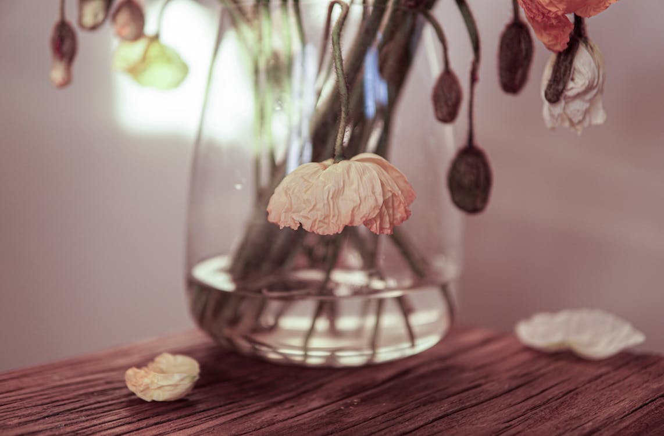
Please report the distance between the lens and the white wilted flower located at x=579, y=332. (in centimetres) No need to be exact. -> 47 cm
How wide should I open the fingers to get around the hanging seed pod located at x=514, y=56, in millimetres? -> 12 mm
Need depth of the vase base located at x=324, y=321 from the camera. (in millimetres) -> 413 mm
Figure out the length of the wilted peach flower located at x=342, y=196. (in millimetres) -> 45 mm
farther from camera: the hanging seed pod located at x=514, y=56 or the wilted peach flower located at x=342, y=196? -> The hanging seed pod
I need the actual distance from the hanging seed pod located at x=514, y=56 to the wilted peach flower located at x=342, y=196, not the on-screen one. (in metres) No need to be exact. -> 0.10 m
